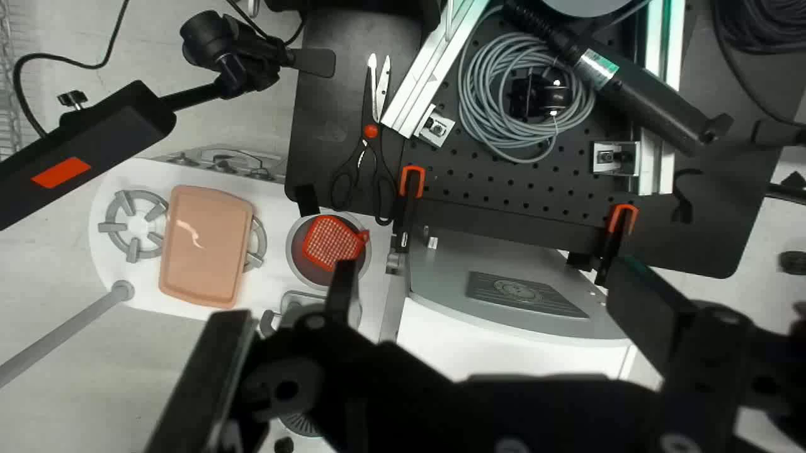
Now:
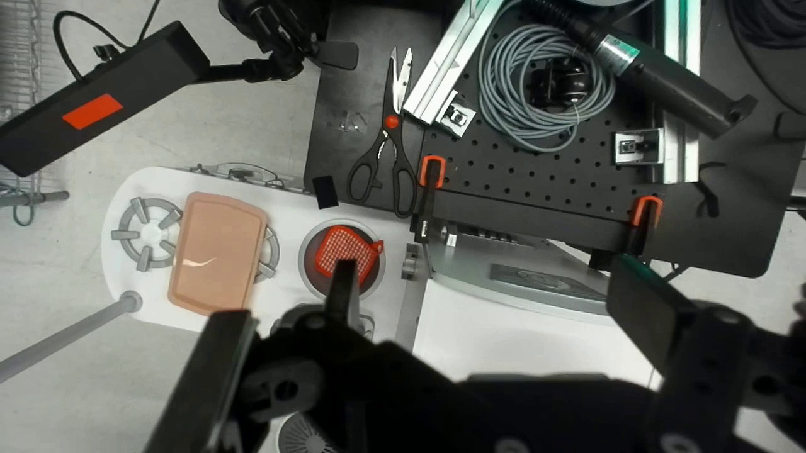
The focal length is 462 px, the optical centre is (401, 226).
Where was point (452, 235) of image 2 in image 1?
[433, 237]
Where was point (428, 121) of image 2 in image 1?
[406, 135]
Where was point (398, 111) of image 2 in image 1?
[377, 120]
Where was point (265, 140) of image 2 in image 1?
[250, 116]
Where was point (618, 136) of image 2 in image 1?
[597, 145]
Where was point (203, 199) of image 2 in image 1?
[188, 192]
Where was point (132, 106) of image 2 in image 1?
[100, 165]
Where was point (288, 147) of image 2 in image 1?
[273, 123]
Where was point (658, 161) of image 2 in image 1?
[634, 174]
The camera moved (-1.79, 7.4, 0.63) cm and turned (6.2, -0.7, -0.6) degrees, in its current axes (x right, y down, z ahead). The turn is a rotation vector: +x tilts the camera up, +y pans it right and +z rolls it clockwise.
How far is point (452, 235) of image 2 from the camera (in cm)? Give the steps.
In image 1: (433, 237)
Lens distortion: small
Corrected for the turn = (433, 237) rotated by (-6.2, 0.7, 0.6) degrees = (439, 288)
Disparity in y = 288 - 235 = 53 px
Pixels from centre = 288 - 226 = 62 px
Depth = (focal length * move down - pixels from centre * move ahead) / disparity = (462 * 7.4 - 62 * 0.63) / 53 = (3418.8 - 39.06) / 53 = 3379.74 / 53 = 63.8 cm
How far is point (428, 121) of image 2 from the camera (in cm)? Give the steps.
In image 1: (406, 135)
Lens distortion: small
Corrected for the turn = (406, 135) rotated by (-6.2, 0.7, 0.6) degrees = (412, 186)
Disparity in y = 186 - 121 = 65 px
Pixels from centre = 186 - 226 = -40 px
Depth = (focal length * move down - pixels from centre * move ahead) / disparity = (462 * 7.4 - (-40) * 0.63) / 65 = (3418.8 - (-25.2)) / 65 = 3444 / 65 = 53.0 cm
